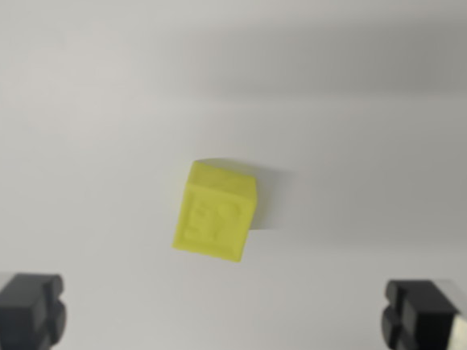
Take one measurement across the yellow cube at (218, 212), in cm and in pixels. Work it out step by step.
Real size: about 5.1 cm
Opposite edges: (183, 204), (251, 221)
Size in the image = sqrt((251 - 183)^2 + (221 - 204)^2) = 70 px
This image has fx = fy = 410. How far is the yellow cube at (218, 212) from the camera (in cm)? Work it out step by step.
Depth = focal length * real size / size in the image = 410 * 5.1 / 70 = 29.9 cm
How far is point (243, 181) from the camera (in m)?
0.331
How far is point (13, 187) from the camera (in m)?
0.357
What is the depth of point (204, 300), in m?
0.386
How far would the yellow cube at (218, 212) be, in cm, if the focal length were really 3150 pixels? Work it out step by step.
Depth = focal length * real size / size in the image = 3150 * 5.1 / 70 = 229.5 cm
